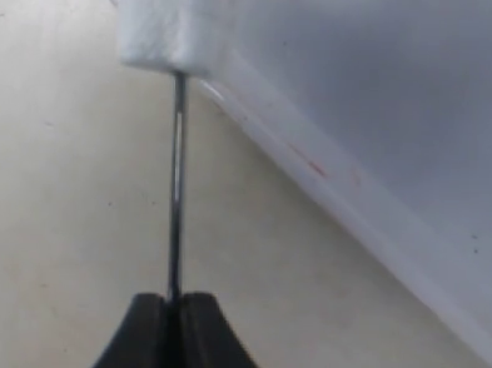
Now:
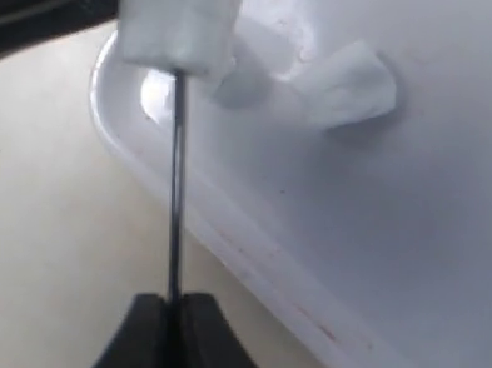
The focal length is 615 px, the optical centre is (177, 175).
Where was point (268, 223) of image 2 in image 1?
[270, 72]
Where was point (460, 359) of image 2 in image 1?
[442, 189]
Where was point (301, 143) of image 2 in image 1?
out of view
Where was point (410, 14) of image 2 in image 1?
out of view
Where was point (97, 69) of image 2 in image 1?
out of view
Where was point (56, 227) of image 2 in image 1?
[59, 85]
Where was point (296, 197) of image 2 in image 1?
[298, 46]
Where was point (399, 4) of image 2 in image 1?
out of view
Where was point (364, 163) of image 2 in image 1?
[367, 10]
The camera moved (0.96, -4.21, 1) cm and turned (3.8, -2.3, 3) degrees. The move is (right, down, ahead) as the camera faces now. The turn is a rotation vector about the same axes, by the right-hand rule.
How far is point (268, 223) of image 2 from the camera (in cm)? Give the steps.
Match in image 1: (270, 72)
Lens distortion: small
Without the rotation = (270, 72) rotated by (-3.8, 2.3, -3) degrees = (290, 108)
Shift in y = 108 - 223 = -115 px
Pixels from centre = 108 - 175 = -67 px
Depth = (focal length · move down - pixels from centre · move ahead) / shift = (615 · (-4.21) - (-67) · 1) / (-115) = (-2589.15 - (-67)) / (-115) = -2522.15 / (-115) = 21.9 cm
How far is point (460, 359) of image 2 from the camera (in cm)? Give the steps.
Match in image 1: (442, 189)
Lens distortion: small
Without the rotation = (442, 189) rotated by (-3.8, 2.3, -3) degrees = (474, 216)
Shift in y = 216 - 359 = -143 px
Pixels from centre = 216 - 175 = 41 px
Depth = (focal length · move down - pixels from centre · move ahead) / shift = (615 · (-4.21) - 41 · 1) / (-143) = (-2589.15 - 41) / (-143) = -2630.15 / (-143) = 18.4 cm
